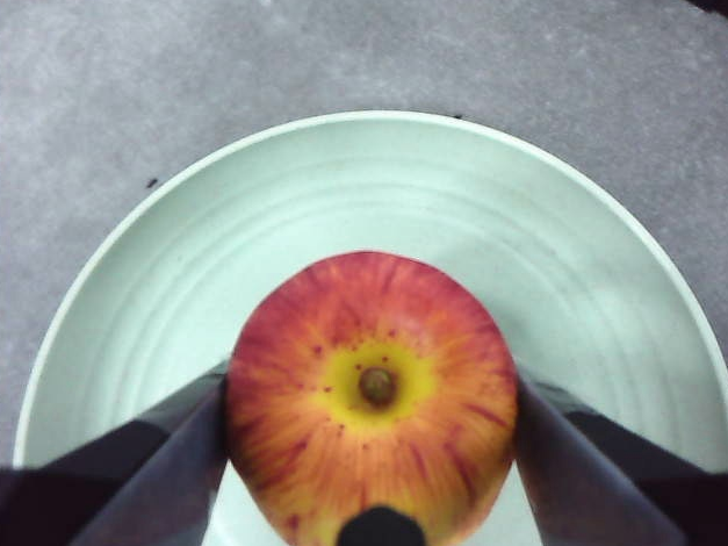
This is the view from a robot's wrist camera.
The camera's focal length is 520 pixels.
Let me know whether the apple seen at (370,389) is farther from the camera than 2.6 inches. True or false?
true
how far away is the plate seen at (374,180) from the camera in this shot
8 inches
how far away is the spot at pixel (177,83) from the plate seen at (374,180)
4 inches
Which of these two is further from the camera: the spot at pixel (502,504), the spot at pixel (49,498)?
the spot at pixel (502,504)
